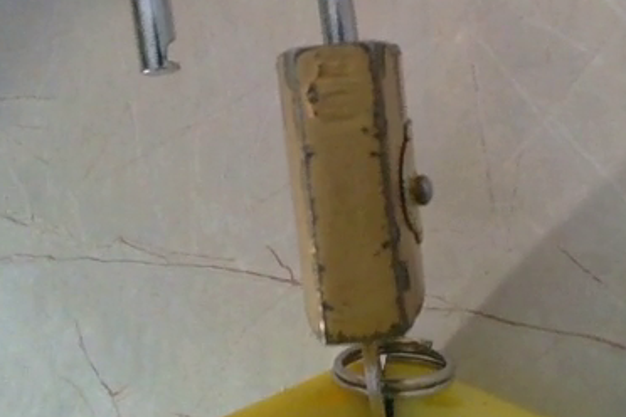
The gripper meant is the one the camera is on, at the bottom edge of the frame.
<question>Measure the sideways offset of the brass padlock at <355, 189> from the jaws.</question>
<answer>0.1 in left, more or less.</answer>
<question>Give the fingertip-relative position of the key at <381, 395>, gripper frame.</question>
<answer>Roughly 0.0 in left, 0.6 in up and 0.5 in back.</answer>
